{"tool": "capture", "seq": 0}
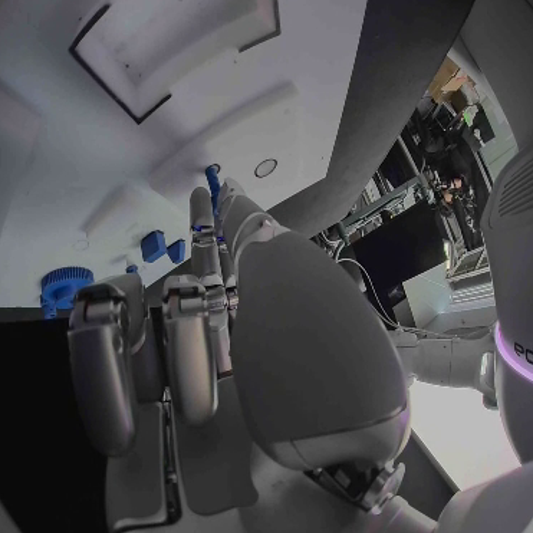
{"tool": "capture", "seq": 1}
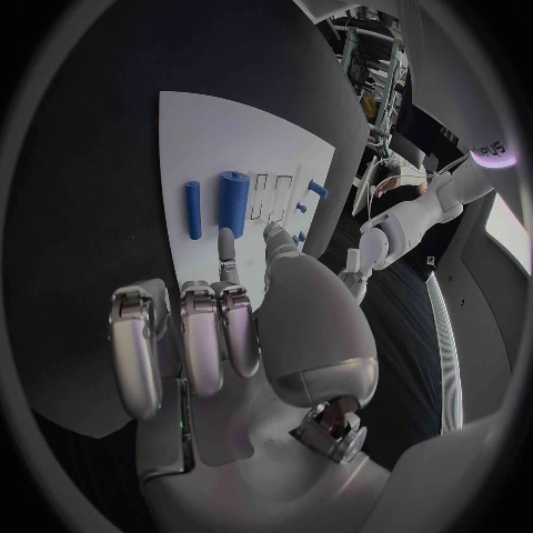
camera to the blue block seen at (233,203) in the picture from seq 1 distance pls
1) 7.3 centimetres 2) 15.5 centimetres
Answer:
2
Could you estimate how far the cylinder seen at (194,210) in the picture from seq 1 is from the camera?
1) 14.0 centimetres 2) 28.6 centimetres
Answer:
1
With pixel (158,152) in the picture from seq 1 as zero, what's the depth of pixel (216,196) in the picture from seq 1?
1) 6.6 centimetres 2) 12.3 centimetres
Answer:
1
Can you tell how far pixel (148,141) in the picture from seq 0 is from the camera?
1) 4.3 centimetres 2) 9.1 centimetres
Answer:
2
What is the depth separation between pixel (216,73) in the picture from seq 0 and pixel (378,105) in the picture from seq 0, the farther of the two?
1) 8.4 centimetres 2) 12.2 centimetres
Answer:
1
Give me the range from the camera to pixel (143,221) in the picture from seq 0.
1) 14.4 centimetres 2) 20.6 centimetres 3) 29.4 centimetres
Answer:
1
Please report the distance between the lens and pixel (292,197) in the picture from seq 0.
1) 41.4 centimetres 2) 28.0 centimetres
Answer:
2
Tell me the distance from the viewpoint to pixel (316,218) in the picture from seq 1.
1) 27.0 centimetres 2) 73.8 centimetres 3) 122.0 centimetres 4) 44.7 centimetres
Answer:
4
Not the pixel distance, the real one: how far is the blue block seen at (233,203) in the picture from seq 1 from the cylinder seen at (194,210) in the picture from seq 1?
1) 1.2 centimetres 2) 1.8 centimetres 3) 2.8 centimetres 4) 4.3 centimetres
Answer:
4
